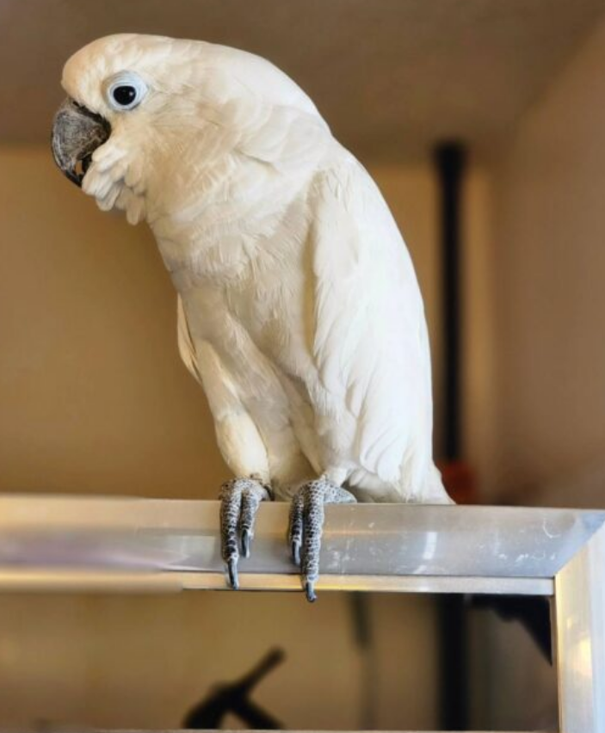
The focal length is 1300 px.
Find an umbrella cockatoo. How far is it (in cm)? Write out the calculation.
Pixel: (263, 275)
Edges: (134, 34), (375, 499)
Apparent span = sqrt((375 - 134)^2 + (499 - 34)^2) = 524 px
Actual span: about 30.0 cm
Distance = focal length * actual span / apparent span = 1300 * 30.0 / 524 = 74.4 cm
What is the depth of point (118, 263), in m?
1.085
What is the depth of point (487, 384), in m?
1.063
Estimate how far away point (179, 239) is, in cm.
74.1
